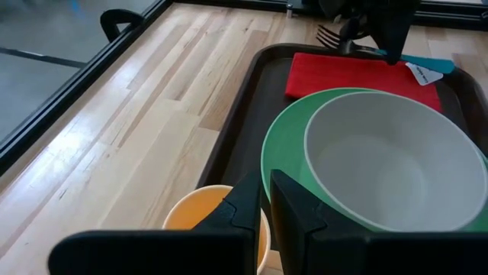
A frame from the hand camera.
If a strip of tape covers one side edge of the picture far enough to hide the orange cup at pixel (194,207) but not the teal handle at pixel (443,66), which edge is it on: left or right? Left
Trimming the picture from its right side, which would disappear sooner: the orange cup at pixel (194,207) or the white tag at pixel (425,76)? The white tag
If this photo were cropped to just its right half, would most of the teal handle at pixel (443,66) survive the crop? Yes
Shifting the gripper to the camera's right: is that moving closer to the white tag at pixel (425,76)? Yes
